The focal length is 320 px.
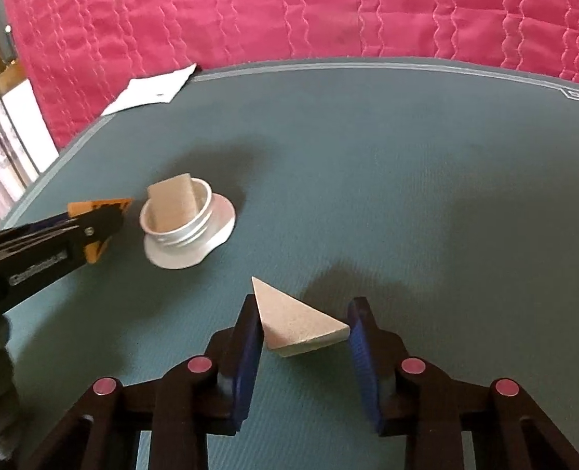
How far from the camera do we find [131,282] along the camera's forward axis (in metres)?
0.18

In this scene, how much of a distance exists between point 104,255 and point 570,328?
29.3 centimetres

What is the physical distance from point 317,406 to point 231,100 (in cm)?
32.3

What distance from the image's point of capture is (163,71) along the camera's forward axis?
0.47 meters

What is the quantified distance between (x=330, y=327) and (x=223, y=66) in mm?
452

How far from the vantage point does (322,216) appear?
19.2 cm

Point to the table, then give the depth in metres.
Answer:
[407, 181], 0.199 metres

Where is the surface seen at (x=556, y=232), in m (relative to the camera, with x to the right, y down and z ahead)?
(0.163, 0.001, 0.146)

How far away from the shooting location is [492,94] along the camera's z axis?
265mm

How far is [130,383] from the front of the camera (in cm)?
13.8

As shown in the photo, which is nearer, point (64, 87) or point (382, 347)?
point (382, 347)

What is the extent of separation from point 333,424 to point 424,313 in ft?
0.21

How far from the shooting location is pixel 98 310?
6.80 inches

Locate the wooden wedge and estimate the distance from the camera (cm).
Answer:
[298,322], 11.0 cm

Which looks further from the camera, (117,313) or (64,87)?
(64,87)

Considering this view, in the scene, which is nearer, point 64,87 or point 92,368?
point 92,368

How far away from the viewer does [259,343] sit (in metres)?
0.10

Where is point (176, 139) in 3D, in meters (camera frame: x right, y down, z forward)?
(-0.116, -0.096, 0.302)

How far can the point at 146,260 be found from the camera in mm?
195
